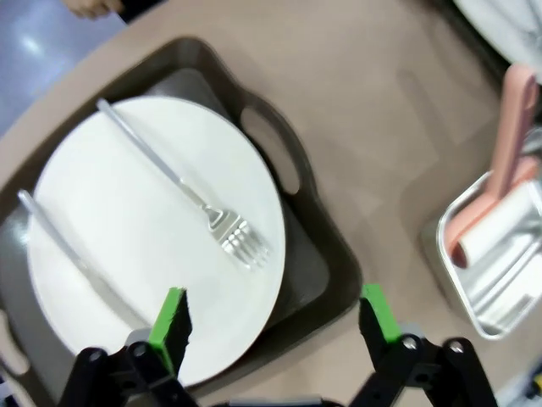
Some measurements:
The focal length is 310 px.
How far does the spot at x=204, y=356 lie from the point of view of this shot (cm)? 23.5 cm
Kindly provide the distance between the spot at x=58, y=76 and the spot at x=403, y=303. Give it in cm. 164.0 cm
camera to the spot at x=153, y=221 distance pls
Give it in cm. 25.3 cm
